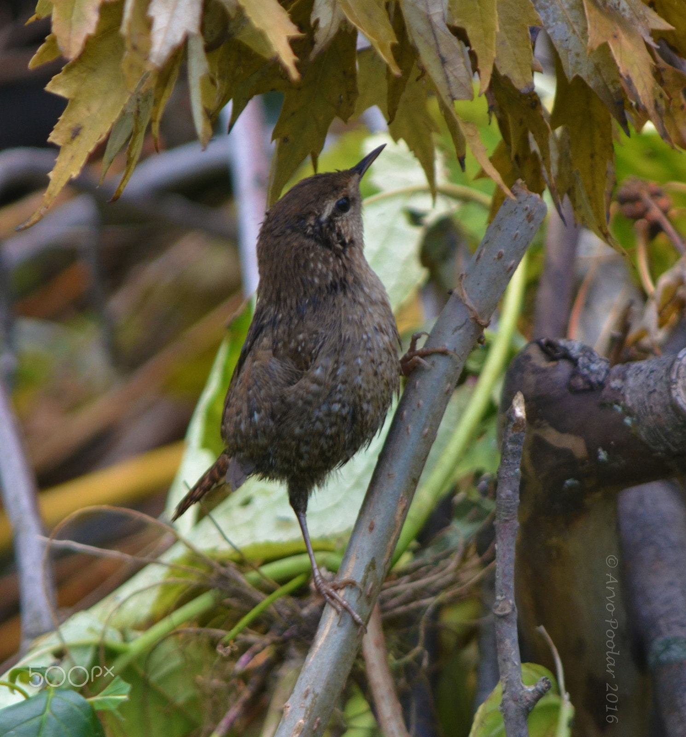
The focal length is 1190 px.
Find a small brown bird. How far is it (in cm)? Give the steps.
Location: (310, 352)
Edges: (317, 588), (340, 172)
Size in pixels = √((340 − 317)² + (588 − 172)²) = 417 px
Actual size ≈ 10.5 cm
Distance = focal length × actual size ÷ size in pixels = 1190 × 10.5 ÷ 417 = 30.0 cm
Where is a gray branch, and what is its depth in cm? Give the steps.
Location: (505, 580)
Edges: (514, 736), (516, 394)
Size in pixels = √((516 − 514)² + (736 − 394)²) = 342 px
Actual size ≈ 6.7 cm
Distance = focal length × actual size ÷ size in pixels = 1190 × 6.7 ÷ 342 = 23.3 cm
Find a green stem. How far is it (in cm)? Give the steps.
Location: (468, 418)
Edges: (395, 562), (525, 256)
Size in pixels = √((525 − 395)² + (562 − 256)²) = 332 px
Actual size ≈ 9.1 cm
Distance = focal length × actual size ÷ size in pixels = 1190 × 9.1 ÷ 332 = 32.6 cm
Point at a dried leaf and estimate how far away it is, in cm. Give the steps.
Location: (314, 108)
Edges: (268, 198), (354, 33)
Size in pixels = √((354 − 268)² + (198 − 33)²) = 186 px
Actual size ≈ 4.1 cm
Distance = focal length × actual size ÷ size in pixels = 1190 × 4.1 ÷ 186 = 26.2 cm
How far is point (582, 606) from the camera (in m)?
0.28
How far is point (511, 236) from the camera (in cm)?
26.5
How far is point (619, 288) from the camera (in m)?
0.40
